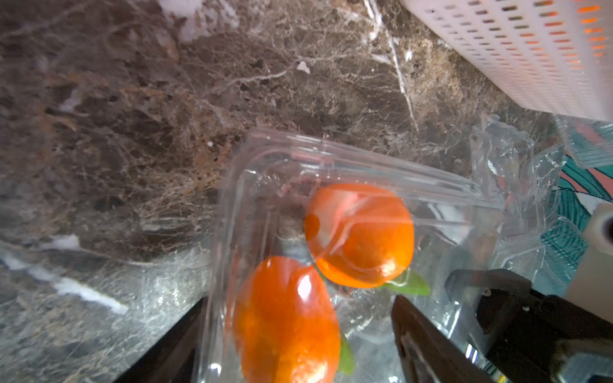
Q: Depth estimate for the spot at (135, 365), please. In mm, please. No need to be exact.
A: 61
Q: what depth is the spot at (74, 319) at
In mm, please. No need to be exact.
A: 99
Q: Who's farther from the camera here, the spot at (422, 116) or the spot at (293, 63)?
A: spot at (422, 116)
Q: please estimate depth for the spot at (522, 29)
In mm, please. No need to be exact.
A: 131
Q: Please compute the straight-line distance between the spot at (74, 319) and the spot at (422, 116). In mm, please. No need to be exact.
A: 266
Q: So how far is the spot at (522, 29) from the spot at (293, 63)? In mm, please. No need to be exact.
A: 142
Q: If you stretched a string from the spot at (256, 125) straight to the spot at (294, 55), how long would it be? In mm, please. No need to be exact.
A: 46
